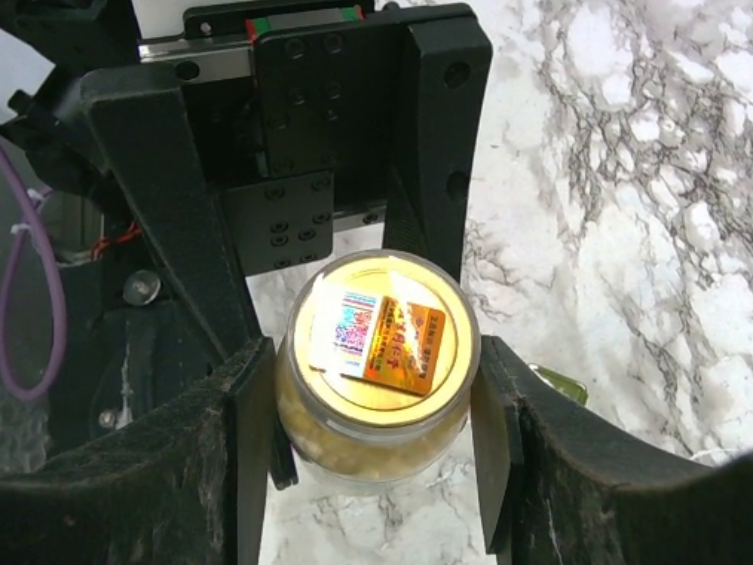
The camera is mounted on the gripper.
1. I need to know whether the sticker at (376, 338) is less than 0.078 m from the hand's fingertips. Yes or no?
Yes
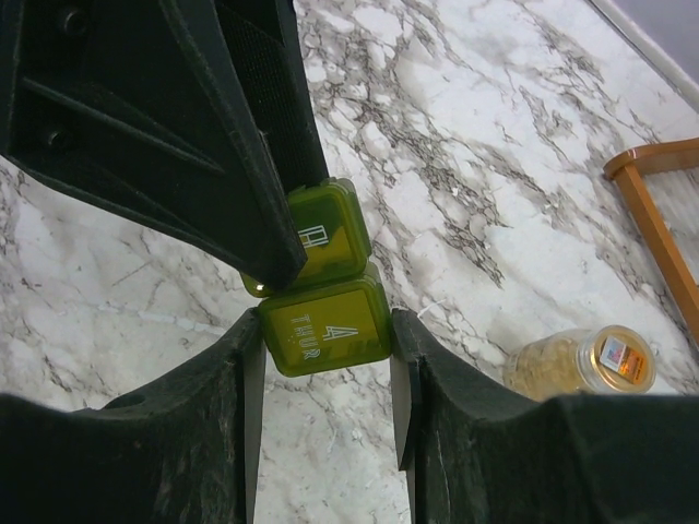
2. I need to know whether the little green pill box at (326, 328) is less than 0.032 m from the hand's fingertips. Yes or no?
Yes
